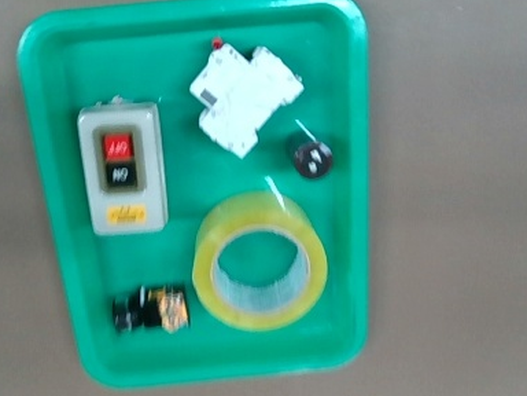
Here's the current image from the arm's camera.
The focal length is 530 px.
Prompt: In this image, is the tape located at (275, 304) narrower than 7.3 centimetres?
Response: no

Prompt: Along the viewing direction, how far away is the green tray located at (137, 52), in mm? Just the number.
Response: 424

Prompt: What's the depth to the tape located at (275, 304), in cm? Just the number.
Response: 46.8

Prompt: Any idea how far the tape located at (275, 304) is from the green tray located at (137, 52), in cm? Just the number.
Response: 24.1

